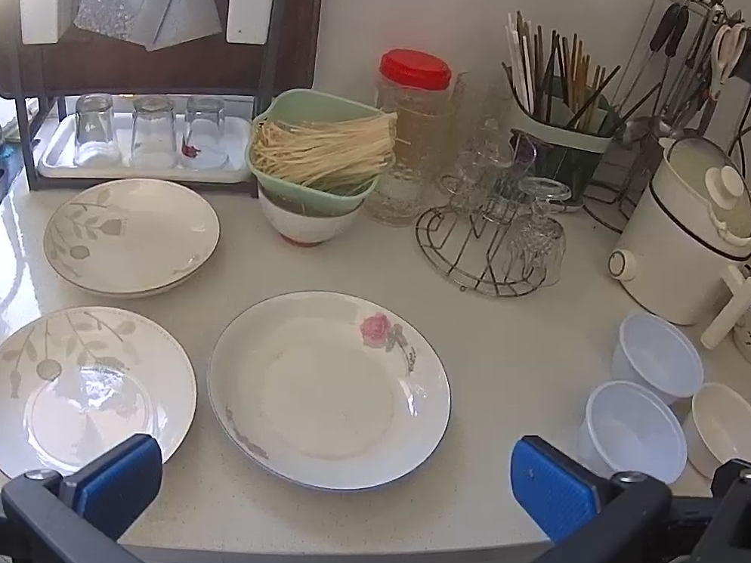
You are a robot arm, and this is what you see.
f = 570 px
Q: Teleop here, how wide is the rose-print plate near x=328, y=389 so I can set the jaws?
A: The rose-print plate near x=328, y=389: about 20.0 cm.
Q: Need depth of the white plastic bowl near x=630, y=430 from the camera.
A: That's 50.4 cm.
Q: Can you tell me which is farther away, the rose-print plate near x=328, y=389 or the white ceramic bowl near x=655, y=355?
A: My answer is the white ceramic bowl.
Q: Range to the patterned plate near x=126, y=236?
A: I'd say 57.6 cm.
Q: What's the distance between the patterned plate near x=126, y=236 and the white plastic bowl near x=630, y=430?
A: roughly 56.1 cm
